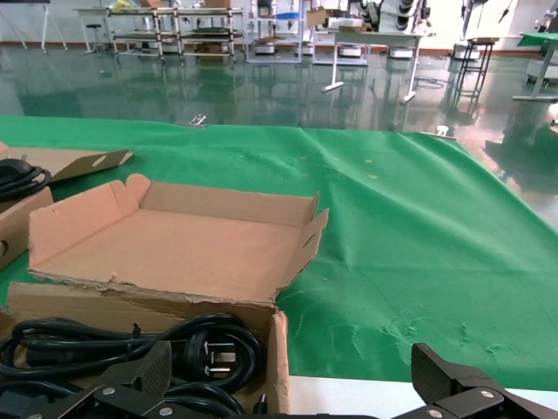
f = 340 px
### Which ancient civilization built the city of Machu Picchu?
Machu Picchu was built by the Inca civilization.

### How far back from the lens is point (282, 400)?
0.196 metres

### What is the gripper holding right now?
Nothing

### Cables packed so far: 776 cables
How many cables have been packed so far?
So far, 776 cables have been packed.

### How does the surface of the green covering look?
Slightly wrinkled and creased

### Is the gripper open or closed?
The gripper is open, with its two fingers spread wide apart.

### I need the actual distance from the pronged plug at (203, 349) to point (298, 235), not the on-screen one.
0.186 metres

